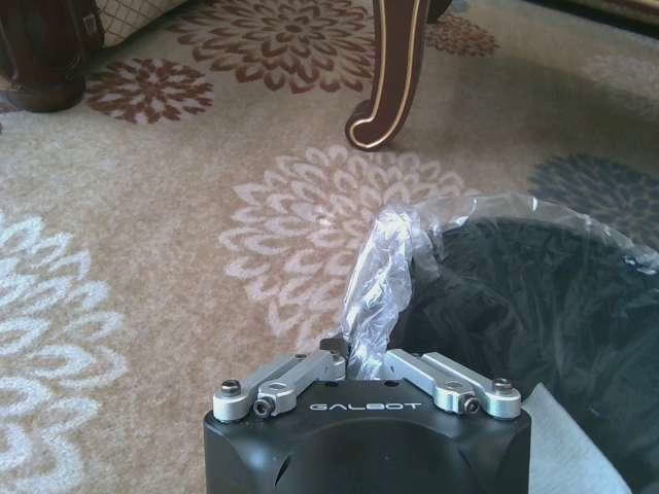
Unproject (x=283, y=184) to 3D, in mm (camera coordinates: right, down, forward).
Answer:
(-71, -104, 617)

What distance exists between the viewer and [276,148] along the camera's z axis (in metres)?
0.668

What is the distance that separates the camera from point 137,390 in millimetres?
395

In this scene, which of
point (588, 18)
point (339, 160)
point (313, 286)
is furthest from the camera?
point (588, 18)

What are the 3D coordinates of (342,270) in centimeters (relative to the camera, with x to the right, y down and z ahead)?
(1.5, 2.2, 53.2)

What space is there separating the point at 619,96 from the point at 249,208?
1033mm

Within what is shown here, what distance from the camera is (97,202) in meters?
0.536

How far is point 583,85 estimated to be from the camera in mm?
1042

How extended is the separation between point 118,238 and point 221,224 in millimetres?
127

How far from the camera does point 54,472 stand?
34.1 centimetres

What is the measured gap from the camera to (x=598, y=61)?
117.3 centimetres

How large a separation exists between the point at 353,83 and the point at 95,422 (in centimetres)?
74.5

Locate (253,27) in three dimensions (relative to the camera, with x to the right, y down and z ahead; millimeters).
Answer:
(-178, -527, 938)

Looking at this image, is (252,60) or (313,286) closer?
(313,286)

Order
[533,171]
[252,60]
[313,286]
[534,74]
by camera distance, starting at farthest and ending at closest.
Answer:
[534,74] → [252,60] → [533,171] → [313,286]

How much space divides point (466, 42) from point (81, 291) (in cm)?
109.9

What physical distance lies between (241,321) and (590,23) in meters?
1.614

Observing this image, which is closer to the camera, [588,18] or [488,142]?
[488,142]

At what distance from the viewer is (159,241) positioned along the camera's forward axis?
0.512 metres

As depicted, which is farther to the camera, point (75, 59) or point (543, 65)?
point (543, 65)

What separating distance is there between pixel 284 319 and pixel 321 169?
283mm

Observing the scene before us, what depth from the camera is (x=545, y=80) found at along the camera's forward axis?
40.17 inches

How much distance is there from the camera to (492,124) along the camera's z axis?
0.837 meters
